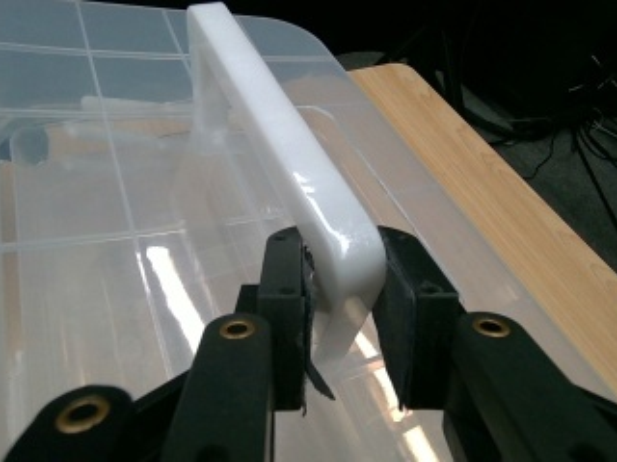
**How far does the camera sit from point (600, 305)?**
Approximately 37.2 cm

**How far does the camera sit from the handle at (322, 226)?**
Approximately 9.2 cm

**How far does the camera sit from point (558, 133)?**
Approximately 160.2 cm

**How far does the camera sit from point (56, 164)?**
Approximately 28.4 cm

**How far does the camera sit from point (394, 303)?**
Approximately 8.5 cm

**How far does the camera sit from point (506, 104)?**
Approximately 158.3 cm

